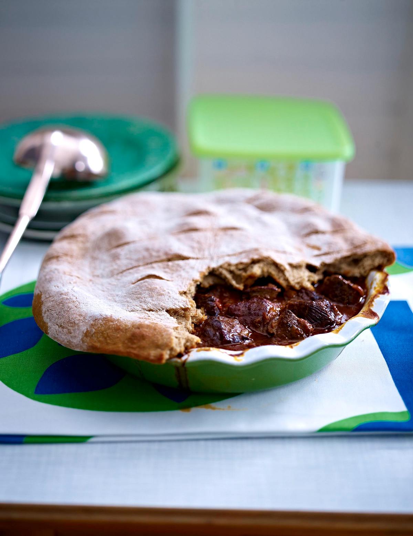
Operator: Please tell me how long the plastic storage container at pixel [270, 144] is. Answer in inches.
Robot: 7.0 in
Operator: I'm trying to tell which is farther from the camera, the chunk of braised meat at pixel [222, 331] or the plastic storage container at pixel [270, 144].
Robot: The plastic storage container
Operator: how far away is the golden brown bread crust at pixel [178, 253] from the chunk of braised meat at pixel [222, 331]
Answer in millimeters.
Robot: 93 mm
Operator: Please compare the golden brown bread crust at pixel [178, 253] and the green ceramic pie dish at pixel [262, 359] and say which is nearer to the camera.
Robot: The green ceramic pie dish
